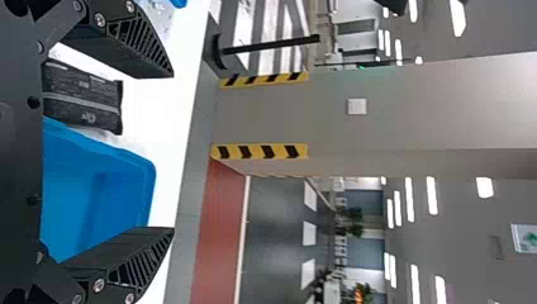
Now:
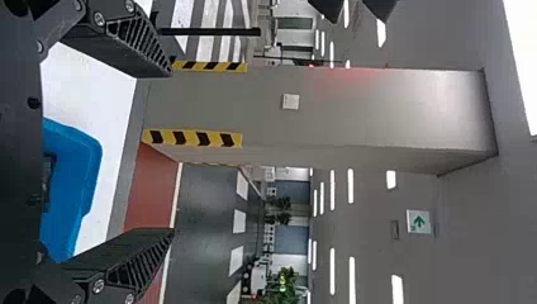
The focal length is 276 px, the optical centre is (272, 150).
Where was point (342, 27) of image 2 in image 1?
[409, 21]
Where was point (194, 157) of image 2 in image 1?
[260, 170]
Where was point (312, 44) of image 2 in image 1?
[375, 46]
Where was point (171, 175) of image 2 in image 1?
[239, 188]
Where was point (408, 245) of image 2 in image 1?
[516, 267]
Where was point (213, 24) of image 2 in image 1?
[273, 38]
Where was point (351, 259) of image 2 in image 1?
[438, 278]
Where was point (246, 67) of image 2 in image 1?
[307, 76]
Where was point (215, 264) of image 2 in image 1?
[287, 276]
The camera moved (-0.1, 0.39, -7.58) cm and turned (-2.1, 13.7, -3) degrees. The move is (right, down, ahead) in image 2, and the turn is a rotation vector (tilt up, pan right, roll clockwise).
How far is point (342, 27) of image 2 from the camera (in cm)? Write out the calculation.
In image 1: (409, 21)
Lens distortion: small
Without the rotation = (409, 21) rotated by (2.1, -13.7, 3) degrees = (342, 25)
Disparity in y = 25 − 27 = -2 px, too small to triangulate
Depth by eye ≈ 741.1 cm
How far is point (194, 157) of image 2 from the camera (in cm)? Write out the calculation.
In image 1: (260, 170)
Lens distortion: small
Without the rotation = (260, 170) rotated by (2.1, -13.7, 3) degrees = (191, 158)
Disparity in x = 191 − 194 = -3 px, too small to triangulate
Depth by eye ≈ 263.5 cm
